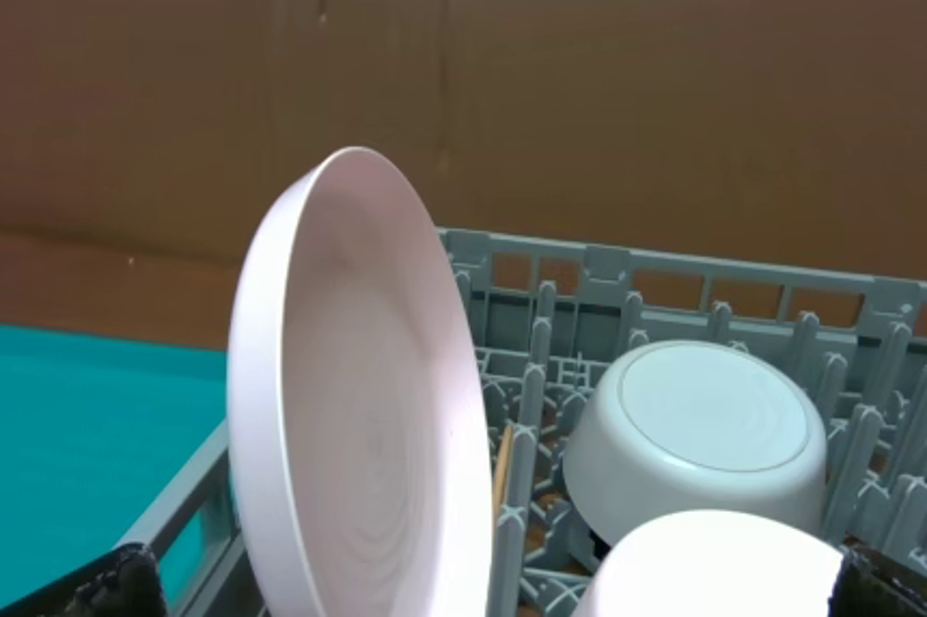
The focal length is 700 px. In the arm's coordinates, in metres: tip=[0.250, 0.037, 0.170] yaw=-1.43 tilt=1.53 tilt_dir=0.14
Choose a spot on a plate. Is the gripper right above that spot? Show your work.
Plate: pixel (358, 439)
Spot straight below the gripper: below the image
Gap right in the image ≈ -0.045 m
Gap up in the image ≈ 0.145 m
Image right, in the arm's axes = (cos(yaw), sin(yaw)) = (cos(-1.43), sin(-1.43)) = (0.140, -0.990)
Image up, in the arm's axes = (-sin(yaw), cos(yaw)) = (0.990, 0.140)
Move = gap right × image right + gap up × image up = -0.045 × (0.140, -0.990) + 0.145 × (0.990, 0.140) = (0.137, 0.065) m
Target = tip + move = (0.250, 0.037) + (0.137, 0.065) = (0.387, 0.102) m
Distance to move = √(0.137² + 0.065²) = 0.152 m
Lined up (within 0.02 m)? 0.152 ≥ 0.02, so no
